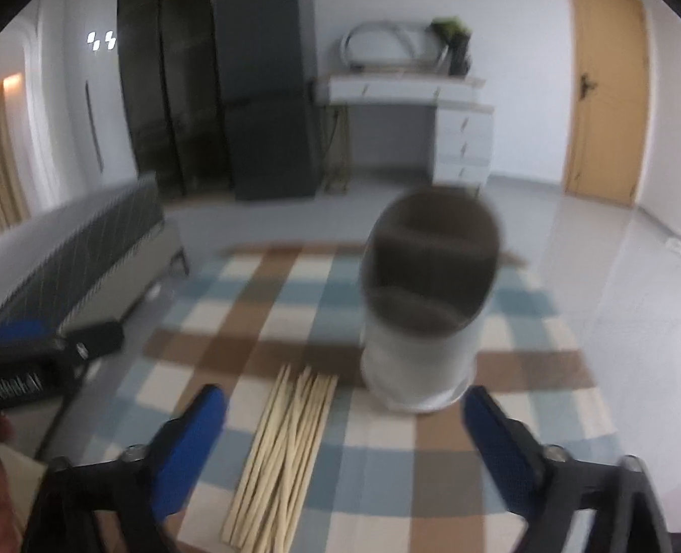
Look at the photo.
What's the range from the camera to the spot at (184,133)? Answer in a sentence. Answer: The depth of the spot at (184,133) is 167.0 centimeters.
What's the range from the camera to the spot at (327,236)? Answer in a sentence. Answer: The depth of the spot at (327,236) is 137.0 centimeters.
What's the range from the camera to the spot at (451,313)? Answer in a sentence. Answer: The depth of the spot at (451,313) is 21.7 centimeters.
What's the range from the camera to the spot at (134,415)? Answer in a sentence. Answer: The depth of the spot at (134,415) is 26.9 centimeters.
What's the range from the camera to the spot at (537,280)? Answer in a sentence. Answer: The depth of the spot at (537,280) is 43.4 centimeters.
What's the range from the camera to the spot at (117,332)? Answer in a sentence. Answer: The depth of the spot at (117,332) is 13.2 centimeters.
